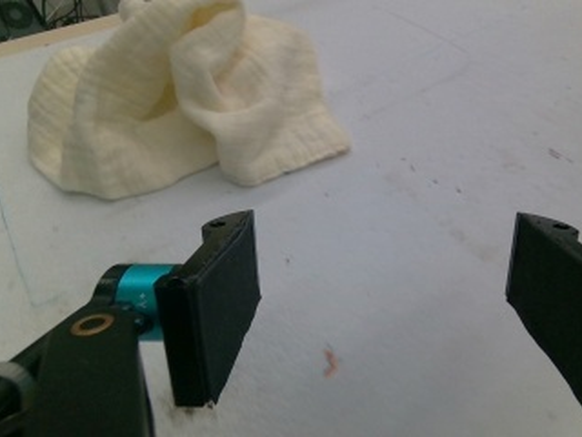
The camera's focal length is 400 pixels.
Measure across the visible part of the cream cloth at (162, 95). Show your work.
Actual span ~ 17.3 cm
Endpoints: (29, 108), (318, 81)
Span in pixels = sqrt((318 - 29)**2 + (108 - 81)**2) = 290 px
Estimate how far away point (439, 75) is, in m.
0.306
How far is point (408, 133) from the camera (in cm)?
26.0
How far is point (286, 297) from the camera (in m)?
0.181
